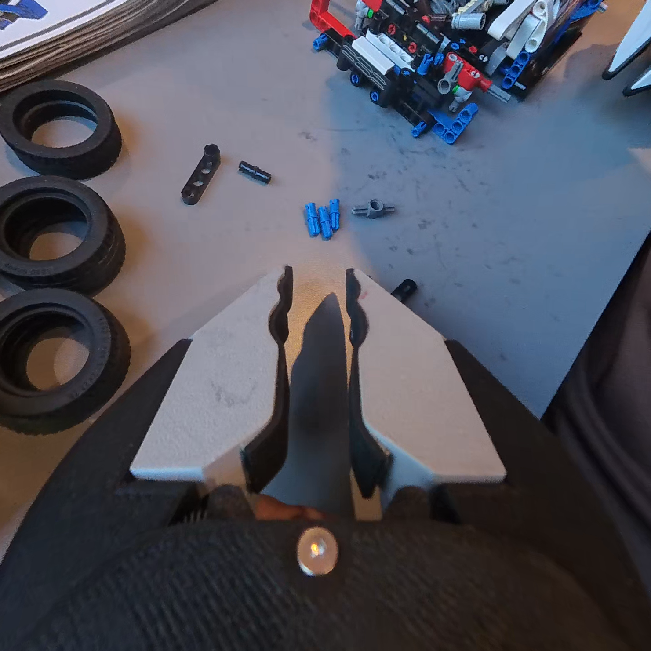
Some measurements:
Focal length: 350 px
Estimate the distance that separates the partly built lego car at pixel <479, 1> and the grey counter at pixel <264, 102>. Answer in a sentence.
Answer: The grey counter at pixel <264, 102> lies at a distance from the partly built lego car at pixel <479, 1> of about 140 mm.
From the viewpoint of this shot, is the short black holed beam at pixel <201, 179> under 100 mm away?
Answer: no
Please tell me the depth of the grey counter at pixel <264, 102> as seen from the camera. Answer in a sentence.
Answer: The distance from the camera to the grey counter at pixel <264, 102> is 187 mm.
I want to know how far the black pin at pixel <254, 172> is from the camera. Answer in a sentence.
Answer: The photo places the black pin at pixel <254, 172> at a depth of 169 mm.
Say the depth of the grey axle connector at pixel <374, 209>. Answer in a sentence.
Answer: Measured from the camera, the grey axle connector at pixel <374, 209> is 183 mm away.
